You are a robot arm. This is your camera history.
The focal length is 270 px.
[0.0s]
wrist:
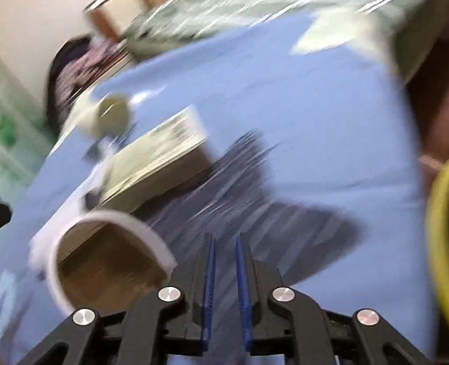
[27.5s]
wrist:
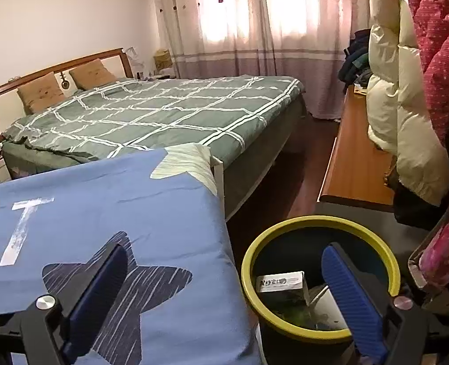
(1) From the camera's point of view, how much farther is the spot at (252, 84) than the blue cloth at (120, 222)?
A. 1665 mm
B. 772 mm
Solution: A. 1665 mm
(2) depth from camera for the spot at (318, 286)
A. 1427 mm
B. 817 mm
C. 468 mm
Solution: C. 468 mm
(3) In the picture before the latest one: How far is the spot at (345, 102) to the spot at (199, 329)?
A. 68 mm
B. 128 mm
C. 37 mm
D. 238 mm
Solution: D. 238 mm
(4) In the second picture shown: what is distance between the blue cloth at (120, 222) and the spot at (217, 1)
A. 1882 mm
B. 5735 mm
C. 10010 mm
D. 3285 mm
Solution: D. 3285 mm
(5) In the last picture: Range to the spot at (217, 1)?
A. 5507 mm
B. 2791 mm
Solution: B. 2791 mm
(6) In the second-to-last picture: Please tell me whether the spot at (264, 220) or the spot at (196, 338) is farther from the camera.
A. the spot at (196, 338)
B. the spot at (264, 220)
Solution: B. the spot at (264, 220)
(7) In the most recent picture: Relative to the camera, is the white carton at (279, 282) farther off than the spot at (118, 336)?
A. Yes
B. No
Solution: A. Yes
